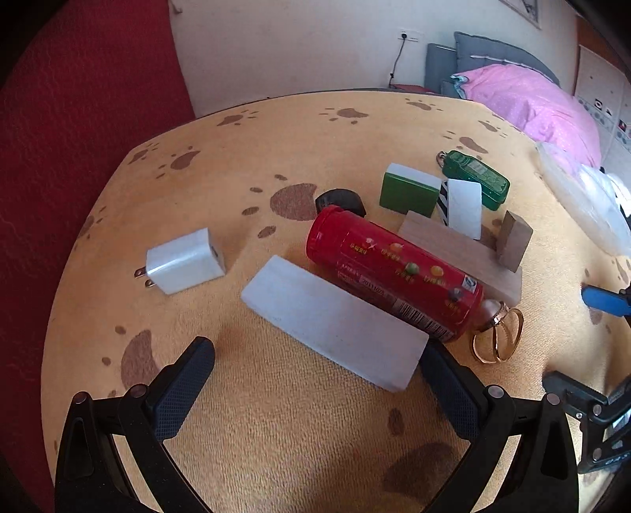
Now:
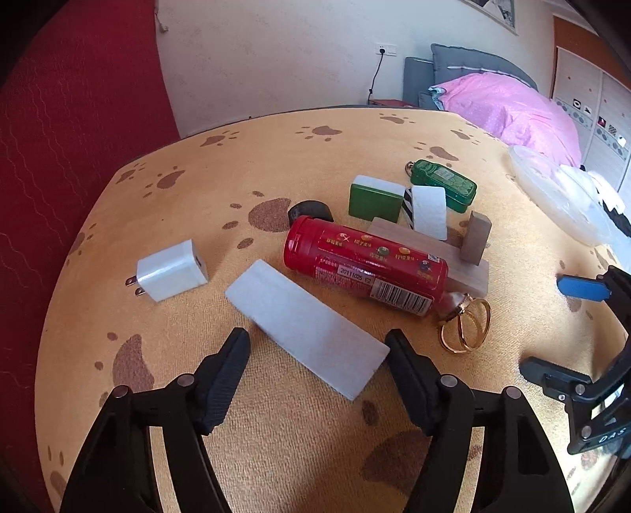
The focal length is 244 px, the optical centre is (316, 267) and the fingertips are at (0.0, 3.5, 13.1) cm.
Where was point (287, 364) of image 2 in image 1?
[314, 370]
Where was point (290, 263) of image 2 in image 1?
[313, 258]
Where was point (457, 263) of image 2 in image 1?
[492, 267]
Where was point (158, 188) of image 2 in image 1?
[172, 169]
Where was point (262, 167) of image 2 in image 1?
[284, 149]
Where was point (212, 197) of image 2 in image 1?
[230, 180]
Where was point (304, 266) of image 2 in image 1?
[328, 264]
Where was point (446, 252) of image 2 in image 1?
[482, 254]
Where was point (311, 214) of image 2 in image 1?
[341, 204]
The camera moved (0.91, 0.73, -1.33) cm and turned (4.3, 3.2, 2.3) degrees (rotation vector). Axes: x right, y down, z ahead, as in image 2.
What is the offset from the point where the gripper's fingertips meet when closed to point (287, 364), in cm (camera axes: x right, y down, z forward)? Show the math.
Match in image 1: (314, 370)
Lens distortion: small
Corrected for the turn = (314, 370) rotated by (-4.3, -3.2, -2.3) degrees = (305, 393)
Parallax in y = 393 - 364 = 29 px
Pixels from centre = 393 - 267 = 126 px
Depth = (focal length * move down - pixels from centre * move ahead) / parallax = (244 * 0.73 - 126 * (-1.33)) / 29 = (178.12 - (-167.58)) / 29 = 345.7 / 29 = 11.9 cm
Right of the camera: about -1.5 cm
Down from the camera: about 5.0 cm
From the fingertips = (right, down, depth) - fingertips = (-1.5, 5.0, 11.9) - (0.0, 3.5, 13.1) = (-1.5, 1.5, -1.2) cm
Would closing now pinch that exact spot? maybe
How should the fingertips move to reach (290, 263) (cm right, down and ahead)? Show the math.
Match in image 1: (313, 258)
Lens distortion: small
Corrected for the turn = (313, 258) rotated by (-4.3, -3.2, -2.3) degrees = (299, 277)
Parallax in y = 277 - 263 = 14 px
Pixels from centre = 277 - 267 = 10 px
Depth = (focal length * move down - pixels from centre * move ahead) / parallax = (244 * 0.73 - 10 * (-1.33)) / 14 = (178.12 - (-13.3)) / 14 = 191.42 / 14 = 13.7 cm
Right of the camera = (x - centre x) * depth / focal length = (290 - 316) * 13.7 / 244 = -1.5 cm
Down from the camera = (y - centre y) * depth / focal length = (263 - 267) * 13.7 / 244 = -0.2 cm
From the fingertips = (right, down, depth) - fingertips = (-1.5, -0.2, 13.7) - (0.0, 3.5, 13.1) = (-1.5, -3.7, 0.6) cm
Would closing now pinch that exact spot? no
